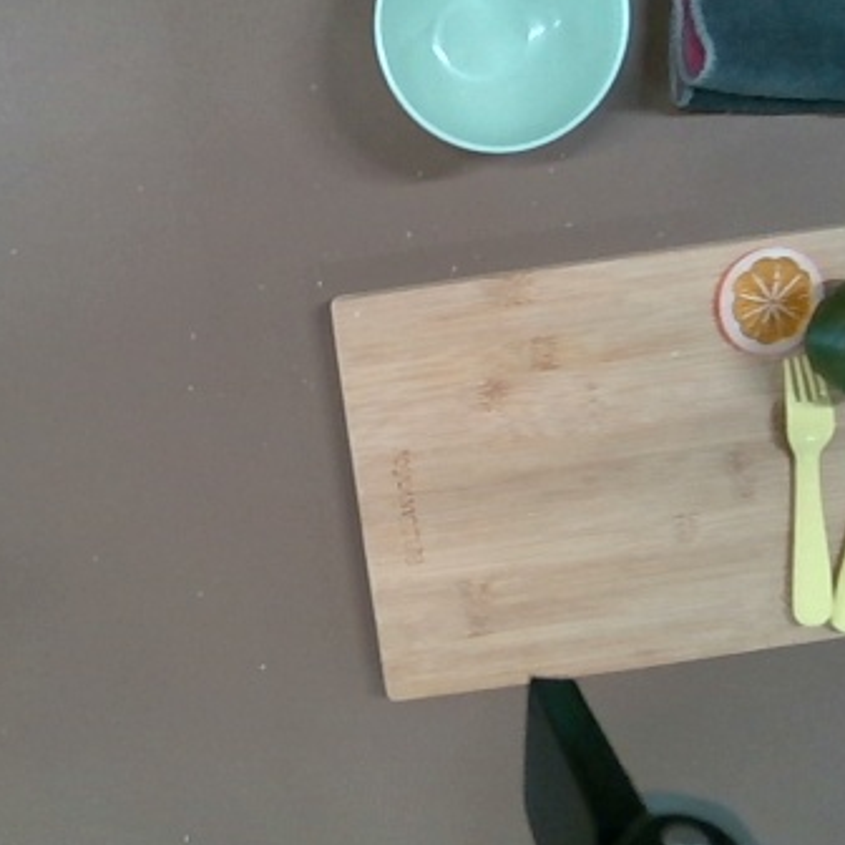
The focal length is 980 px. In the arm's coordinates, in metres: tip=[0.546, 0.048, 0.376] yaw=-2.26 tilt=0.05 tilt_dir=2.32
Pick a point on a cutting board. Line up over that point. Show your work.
Cutting board: at (572, 453)
Where the gripper would land: (290, 344)
Gap right in the image ≈ 0.155 m
Gap up in the image ≈ -0.062 m
Image right, in the arm's axes = (cos(yaw), sin(yaw)) = (cos(-2.26), sin(-2.26)) = (-0.636, -0.772)
Image up, in the arm's axes = (-sin(yaw), cos(yaw)) = (0.772, -0.636)
Move = gap right × image right + gap up × image up = 0.155 × (-0.636, -0.772) + (-0.062) × (0.772, -0.636) = (-0.146, -0.080) m
Target = tip + move = (0.546, 0.048) + (-0.146, -0.080) = (0.400, -0.032) m
Distance to move = √((-0.146)² + (-0.080)²) = 0.166 m
Lined up before moving (within 0.02 m)? 0.166 ≥ 0.02, so no
